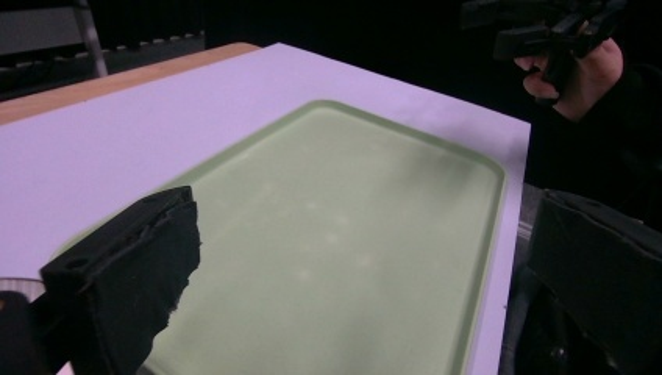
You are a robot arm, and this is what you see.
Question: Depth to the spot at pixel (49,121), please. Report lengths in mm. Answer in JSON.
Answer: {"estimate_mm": 363}

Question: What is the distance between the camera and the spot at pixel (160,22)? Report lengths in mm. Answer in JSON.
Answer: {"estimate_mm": 2202}

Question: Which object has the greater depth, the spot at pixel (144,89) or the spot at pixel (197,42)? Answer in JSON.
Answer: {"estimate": "spot at pixel (197,42)"}

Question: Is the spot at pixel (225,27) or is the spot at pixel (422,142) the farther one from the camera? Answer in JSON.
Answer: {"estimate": "spot at pixel (225,27)"}

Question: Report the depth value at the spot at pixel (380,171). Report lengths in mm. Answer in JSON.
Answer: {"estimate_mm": 377}

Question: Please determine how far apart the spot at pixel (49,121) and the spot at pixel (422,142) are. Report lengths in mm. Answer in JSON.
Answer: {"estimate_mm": 429}

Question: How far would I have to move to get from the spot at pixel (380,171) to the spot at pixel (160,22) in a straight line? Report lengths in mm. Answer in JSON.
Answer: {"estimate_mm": 2417}

